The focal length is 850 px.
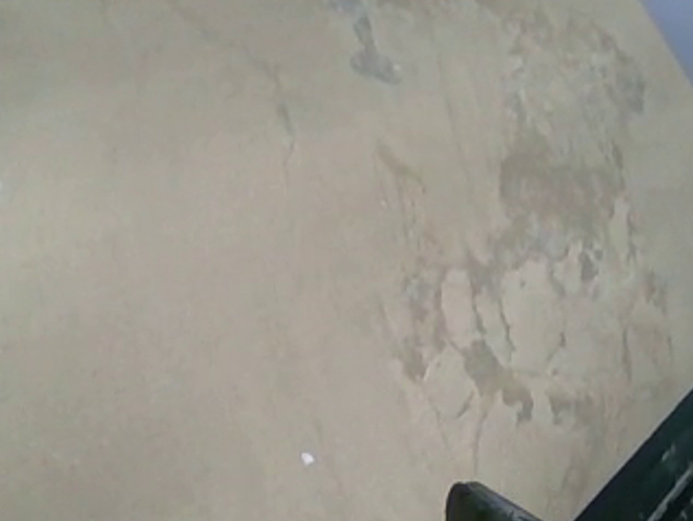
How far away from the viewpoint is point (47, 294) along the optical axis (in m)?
0.287

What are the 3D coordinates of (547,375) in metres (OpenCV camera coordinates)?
(0.101, 0.059, 0.445)

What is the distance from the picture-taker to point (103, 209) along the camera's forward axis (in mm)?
317

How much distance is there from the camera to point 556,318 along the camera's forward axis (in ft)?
1.548

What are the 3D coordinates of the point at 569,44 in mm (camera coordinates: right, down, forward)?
(148, -143, 616)

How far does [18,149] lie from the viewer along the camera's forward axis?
0.305 metres

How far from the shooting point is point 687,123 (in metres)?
0.682

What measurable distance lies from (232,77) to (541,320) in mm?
204

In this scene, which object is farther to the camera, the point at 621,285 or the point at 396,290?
the point at 621,285

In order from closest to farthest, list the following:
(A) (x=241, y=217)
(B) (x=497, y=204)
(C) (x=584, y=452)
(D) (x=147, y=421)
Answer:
(D) (x=147, y=421) < (A) (x=241, y=217) < (C) (x=584, y=452) < (B) (x=497, y=204)

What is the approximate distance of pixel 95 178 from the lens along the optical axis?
321 millimetres

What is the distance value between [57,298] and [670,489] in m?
0.350

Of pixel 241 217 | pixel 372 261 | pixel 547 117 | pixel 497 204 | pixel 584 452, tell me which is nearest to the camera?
pixel 241 217

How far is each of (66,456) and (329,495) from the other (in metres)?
0.108

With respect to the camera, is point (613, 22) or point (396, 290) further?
point (613, 22)

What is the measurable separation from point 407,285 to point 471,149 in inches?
4.51

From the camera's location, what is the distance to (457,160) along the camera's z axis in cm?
47.6

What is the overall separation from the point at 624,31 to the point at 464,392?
0.390 m

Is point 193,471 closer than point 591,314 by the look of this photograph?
Yes

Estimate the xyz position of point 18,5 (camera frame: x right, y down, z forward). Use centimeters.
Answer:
(-12.9, -10.0, 33.4)

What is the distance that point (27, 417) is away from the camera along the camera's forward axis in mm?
262

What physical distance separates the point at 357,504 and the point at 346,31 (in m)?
0.252

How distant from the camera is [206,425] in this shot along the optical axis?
0.304m
